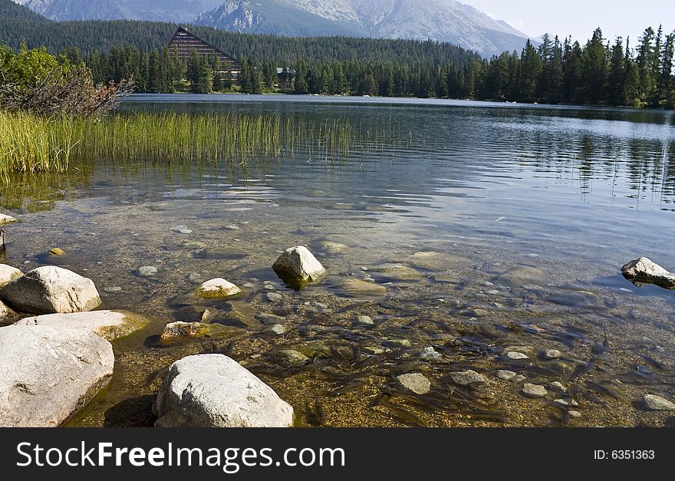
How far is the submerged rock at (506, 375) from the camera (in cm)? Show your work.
Edge pixels: (496, 373), (516, 375)
True size ≈ 20.3 cm
Apparent size = √((516 - 496)² + (375 - 373)²) = 20 px
Focal length ≈ 520 px
Distance from the camera = focal length · true size / apparent size = 520 · 20.3 / 20 = 527.8 cm
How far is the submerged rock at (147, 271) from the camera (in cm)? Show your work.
Edge pixels: (135, 271), (157, 270)
True size ≈ 34.9 cm
Apparent size = √((157 - 135)² + (271 - 270)²) = 22 px
Distance from the camera = focal length · true size / apparent size = 520 · 34.9 / 22 = 824.9 cm
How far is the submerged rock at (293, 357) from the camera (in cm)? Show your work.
Edge pixels: (280, 352), (308, 361)
True size ≈ 30.6 cm
Apparent size = √((308 - 280)² + (361 - 352)²) = 29 px
Distance from the camera = focal length · true size / apparent size = 520 · 30.6 / 29 = 548.7 cm
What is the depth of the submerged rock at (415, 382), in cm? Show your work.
Edge pixels: (398, 375), (429, 391)
True size ≈ 33.8 cm
Apparent size = √((429 - 398)² + (391 - 375)²) = 35 px
Distance from the camera = focal length · true size / apparent size = 520 · 33.8 / 35 = 502.2 cm
